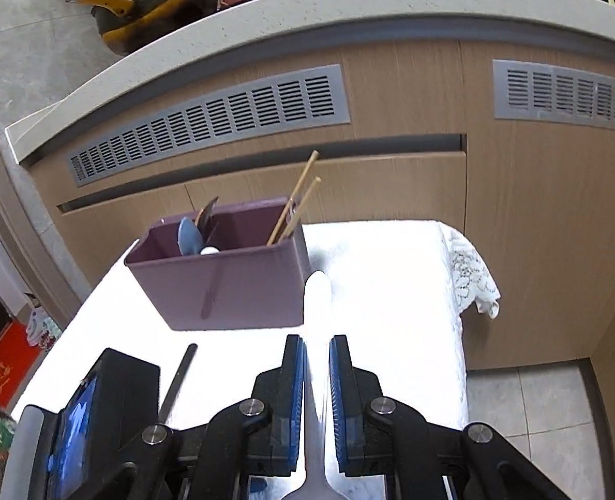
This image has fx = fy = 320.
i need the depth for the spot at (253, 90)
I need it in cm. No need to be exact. 39 cm
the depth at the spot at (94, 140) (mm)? 480 mm
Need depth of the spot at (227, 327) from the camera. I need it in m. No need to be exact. 0.33 m
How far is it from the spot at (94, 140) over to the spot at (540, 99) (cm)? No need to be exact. 72 cm
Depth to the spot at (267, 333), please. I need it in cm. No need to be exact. 32 cm
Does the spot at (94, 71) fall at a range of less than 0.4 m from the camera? No
